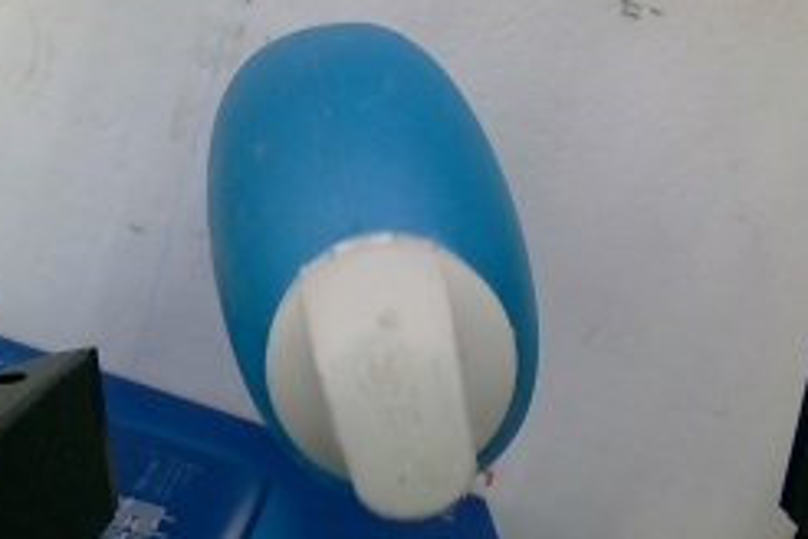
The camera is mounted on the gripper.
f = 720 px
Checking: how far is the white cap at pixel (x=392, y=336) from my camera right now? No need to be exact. 0.08m.
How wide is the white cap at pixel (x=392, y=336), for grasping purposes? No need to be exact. 0.03m.
